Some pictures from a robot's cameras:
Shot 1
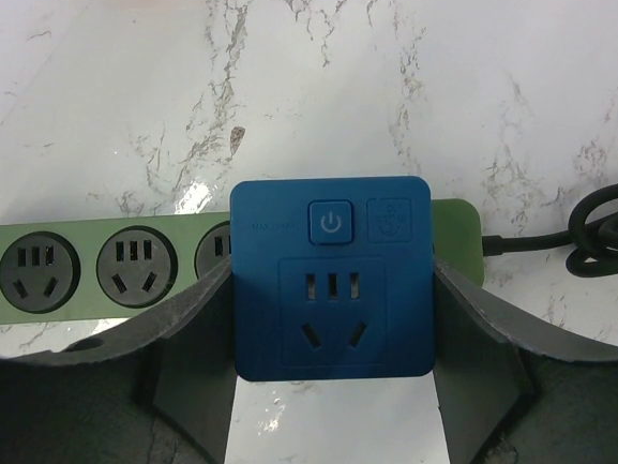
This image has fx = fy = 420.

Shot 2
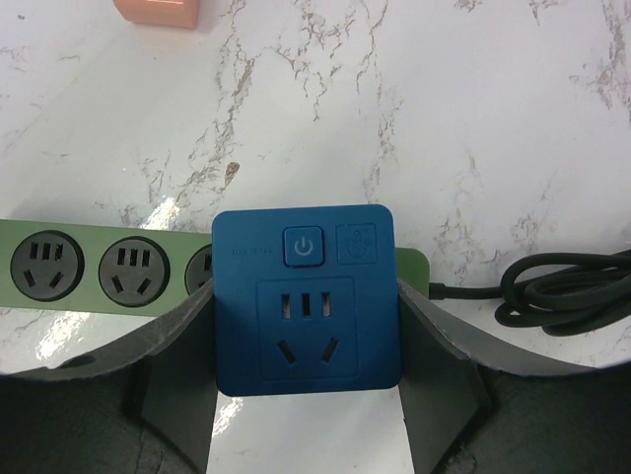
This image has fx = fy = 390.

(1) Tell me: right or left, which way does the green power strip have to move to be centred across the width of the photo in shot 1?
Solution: left
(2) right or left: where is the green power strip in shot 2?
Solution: left
